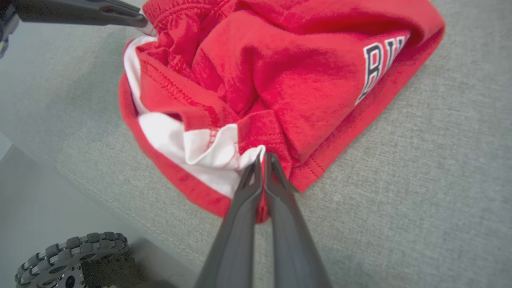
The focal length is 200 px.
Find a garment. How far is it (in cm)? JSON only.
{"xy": [279, 72], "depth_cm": 9.8}
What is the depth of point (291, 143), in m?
0.102
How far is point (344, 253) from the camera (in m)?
0.104
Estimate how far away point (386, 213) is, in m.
0.102
